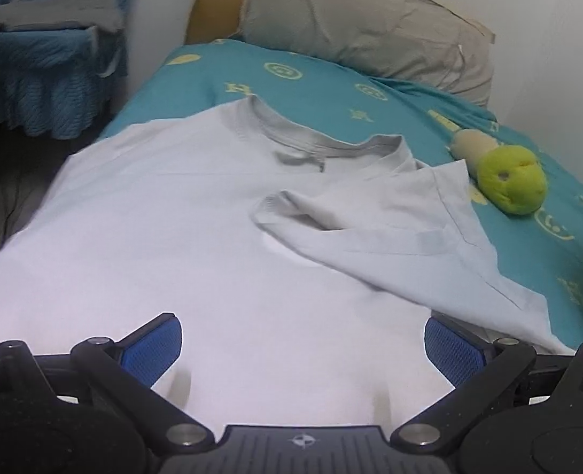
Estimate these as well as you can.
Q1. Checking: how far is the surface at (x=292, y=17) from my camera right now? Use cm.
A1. 83.4 centimetres

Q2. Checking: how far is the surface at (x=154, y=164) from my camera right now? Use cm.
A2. 33.8 centimetres

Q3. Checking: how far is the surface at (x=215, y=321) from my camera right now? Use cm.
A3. 23.2 centimetres

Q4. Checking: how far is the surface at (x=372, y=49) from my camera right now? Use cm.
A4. 86.7 centimetres

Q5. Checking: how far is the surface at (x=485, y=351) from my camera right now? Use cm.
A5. 9.6 centimetres

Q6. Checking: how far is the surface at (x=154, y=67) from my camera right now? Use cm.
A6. 106.2 centimetres

